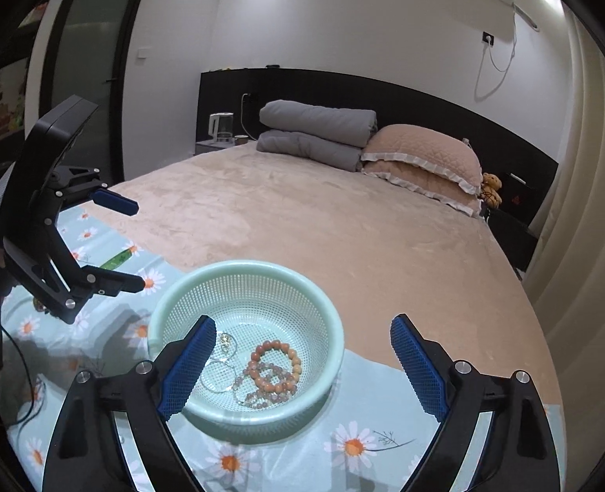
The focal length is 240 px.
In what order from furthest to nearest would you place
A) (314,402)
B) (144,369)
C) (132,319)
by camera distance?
1. (132,319)
2. (314,402)
3. (144,369)

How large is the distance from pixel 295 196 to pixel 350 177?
1.499 ft

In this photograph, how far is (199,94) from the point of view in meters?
1.814

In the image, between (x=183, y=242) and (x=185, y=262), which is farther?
(x=183, y=242)

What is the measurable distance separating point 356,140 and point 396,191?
34.1cm

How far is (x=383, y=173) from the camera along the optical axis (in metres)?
1.179

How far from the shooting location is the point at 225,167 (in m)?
0.932

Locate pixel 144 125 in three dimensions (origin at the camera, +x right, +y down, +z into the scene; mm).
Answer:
(-1275, -987, 1467)

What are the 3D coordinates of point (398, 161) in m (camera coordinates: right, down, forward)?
(0.495, -0.438, 1.134)

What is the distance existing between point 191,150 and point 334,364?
2409 millimetres

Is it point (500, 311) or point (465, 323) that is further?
point (500, 311)

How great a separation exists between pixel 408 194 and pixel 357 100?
79.5cm

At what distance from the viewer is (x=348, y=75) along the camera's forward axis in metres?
1.306

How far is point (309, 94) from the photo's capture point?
146.9 cm

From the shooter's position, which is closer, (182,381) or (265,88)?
(182,381)

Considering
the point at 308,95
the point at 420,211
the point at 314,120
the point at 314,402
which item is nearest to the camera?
the point at 314,402

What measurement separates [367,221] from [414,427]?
561 mm

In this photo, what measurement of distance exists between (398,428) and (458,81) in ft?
5.863

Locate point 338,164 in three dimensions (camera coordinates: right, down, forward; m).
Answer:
(0.186, -0.426, 1.209)

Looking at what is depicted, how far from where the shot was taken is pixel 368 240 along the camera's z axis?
0.582 metres

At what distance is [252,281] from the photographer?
31.9cm

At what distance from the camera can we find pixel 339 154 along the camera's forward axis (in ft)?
3.896

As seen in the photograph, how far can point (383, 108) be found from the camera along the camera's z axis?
1.317 m
